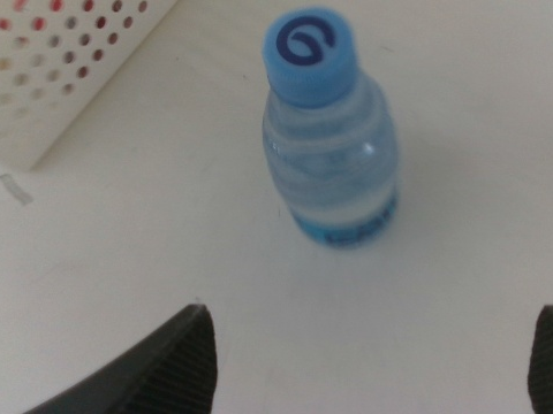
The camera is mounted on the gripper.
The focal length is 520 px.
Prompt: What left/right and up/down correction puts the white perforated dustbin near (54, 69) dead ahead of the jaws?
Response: In the plane normal to the approach direction, the tool must move to align with the white perforated dustbin near (54, 69) by 18.6cm left and 3.8cm up.

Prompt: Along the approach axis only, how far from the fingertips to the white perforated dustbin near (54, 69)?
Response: The axial distance from the jaws to the white perforated dustbin near (54, 69) is 23.2cm.

